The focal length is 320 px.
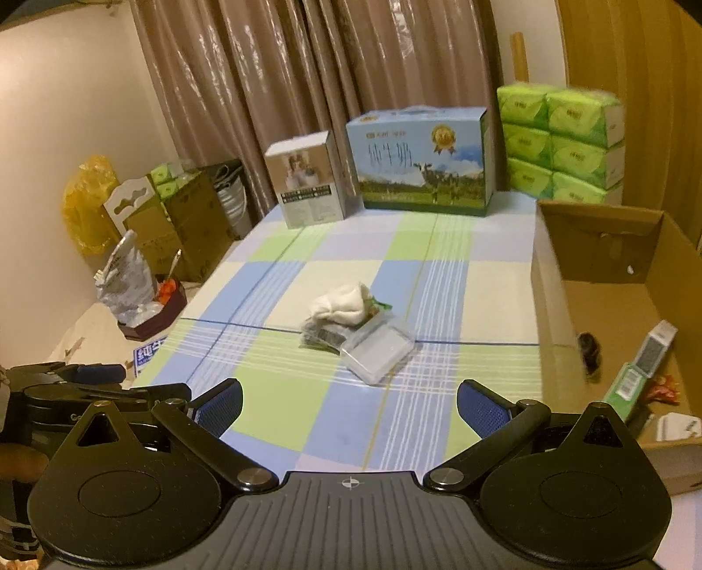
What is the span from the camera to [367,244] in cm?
62.2

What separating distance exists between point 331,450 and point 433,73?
1.48 meters

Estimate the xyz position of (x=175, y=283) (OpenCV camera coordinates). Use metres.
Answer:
(-0.666, -0.078, 1.140)

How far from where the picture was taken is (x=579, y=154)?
453 mm

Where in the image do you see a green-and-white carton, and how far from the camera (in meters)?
(625, 390), 0.220 meters

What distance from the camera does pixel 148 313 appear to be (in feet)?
3.44

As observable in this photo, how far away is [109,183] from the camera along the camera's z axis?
1213 millimetres

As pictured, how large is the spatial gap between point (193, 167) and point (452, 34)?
1.35m

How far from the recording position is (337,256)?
0.61 m

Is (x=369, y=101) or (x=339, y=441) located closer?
(x=339, y=441)

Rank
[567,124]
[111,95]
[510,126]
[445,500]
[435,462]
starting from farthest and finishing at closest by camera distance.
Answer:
[111,95]
[510,126]
[567,124]
[435,462]
[445,500]

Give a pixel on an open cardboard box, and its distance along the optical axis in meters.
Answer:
(614, 307), 0.360 meters

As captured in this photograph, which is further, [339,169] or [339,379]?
[339,169]

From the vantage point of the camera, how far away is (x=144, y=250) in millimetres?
1184

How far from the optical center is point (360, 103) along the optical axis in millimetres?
1342

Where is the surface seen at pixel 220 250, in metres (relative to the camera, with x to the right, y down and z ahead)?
(-0.608, -0.256, 1.465)

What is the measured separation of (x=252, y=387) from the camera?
41.8 centimetres

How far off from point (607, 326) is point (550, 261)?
0.17 m

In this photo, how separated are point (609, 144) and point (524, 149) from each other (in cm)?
21.3
